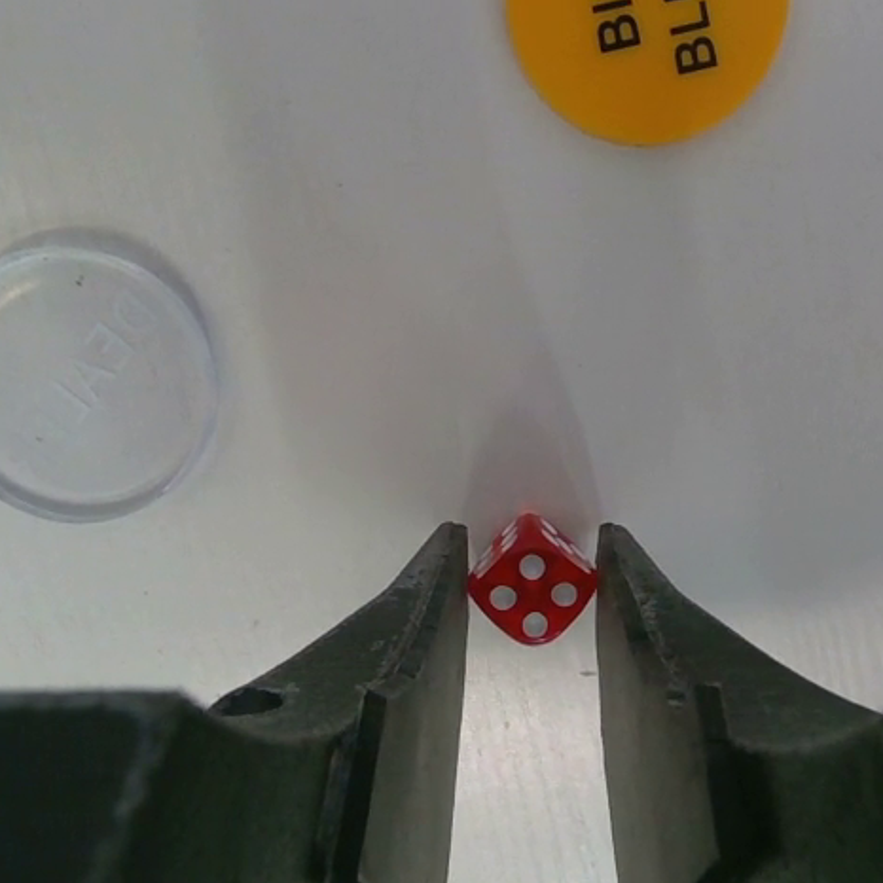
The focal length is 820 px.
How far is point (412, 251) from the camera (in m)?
0.147
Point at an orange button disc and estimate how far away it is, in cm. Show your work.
Position in the image: (647, 48)
Endpoints: (522, 68), (770, 68)
Size in pixels = 770 − 522 = 248 px
Real size ≈ 4.3 cm
Distance from the camera = focal length × real size / size in pixels = 820 × 4.3 / 248 = 14.2 cm
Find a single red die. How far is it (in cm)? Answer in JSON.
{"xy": [533, 580], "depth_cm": 13.8}
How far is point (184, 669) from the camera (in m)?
0.160
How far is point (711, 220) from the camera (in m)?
0.148
